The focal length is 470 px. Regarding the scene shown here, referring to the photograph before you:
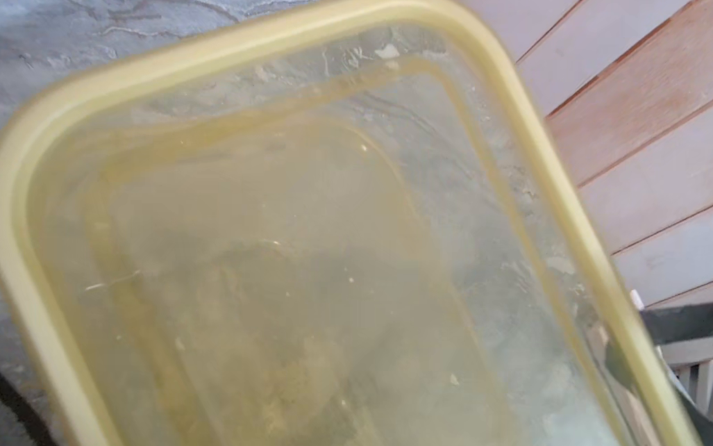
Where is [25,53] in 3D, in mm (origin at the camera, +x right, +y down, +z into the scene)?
(-117, -54, 187)

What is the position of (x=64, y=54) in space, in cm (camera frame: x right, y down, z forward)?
(-10.8, -5.7, 19.5)

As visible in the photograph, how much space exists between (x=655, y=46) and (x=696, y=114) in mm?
60

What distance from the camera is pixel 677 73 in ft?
1.17

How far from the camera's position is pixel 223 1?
0.26m

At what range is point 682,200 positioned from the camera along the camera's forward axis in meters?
0.40

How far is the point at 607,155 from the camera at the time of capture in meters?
0.41

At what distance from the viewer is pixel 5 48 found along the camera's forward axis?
184 mm

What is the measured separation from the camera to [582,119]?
1.320 ft

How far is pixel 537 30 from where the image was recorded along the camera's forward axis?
1.277ft

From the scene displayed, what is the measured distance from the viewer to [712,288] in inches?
16.35

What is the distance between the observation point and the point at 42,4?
0.655 ft

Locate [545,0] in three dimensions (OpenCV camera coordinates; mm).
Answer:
(144, -154, 377)
